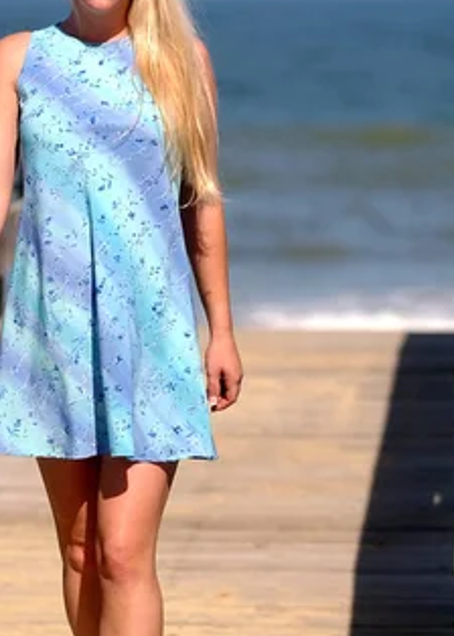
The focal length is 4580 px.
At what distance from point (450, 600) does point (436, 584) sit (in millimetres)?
290

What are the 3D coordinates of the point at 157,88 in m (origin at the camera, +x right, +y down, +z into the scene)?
(-0.11, -0.37, 7.29)

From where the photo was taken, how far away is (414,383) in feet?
51.9

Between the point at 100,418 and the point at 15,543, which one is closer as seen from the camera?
the point at 100,418

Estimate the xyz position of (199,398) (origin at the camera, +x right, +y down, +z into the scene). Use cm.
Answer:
(-4, 13, 734)

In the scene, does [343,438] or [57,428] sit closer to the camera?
[57,428]

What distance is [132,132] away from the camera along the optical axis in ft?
23.9

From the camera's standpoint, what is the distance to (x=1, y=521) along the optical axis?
1182cm

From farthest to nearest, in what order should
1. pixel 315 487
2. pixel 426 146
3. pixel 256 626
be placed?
pixel 426 146 > pixel 315 487 > pixel 256 626

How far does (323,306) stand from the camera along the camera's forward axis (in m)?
28.9

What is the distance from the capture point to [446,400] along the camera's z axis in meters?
15.3

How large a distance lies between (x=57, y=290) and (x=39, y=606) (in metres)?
2.96

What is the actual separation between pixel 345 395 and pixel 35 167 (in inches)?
321

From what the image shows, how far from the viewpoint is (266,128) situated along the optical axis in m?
71.7

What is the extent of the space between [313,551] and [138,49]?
13.1 ft

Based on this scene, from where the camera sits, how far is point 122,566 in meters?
7.23

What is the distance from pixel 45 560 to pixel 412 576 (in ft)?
3.02

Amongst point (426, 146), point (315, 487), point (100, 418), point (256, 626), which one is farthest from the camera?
point (426, 146)

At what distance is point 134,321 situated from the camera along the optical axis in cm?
725

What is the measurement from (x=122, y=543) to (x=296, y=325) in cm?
1957

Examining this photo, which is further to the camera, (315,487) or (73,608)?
(315,487)

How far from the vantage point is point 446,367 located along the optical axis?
53.9 feet

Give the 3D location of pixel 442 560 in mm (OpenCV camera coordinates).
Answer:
(520, 583, 11037)
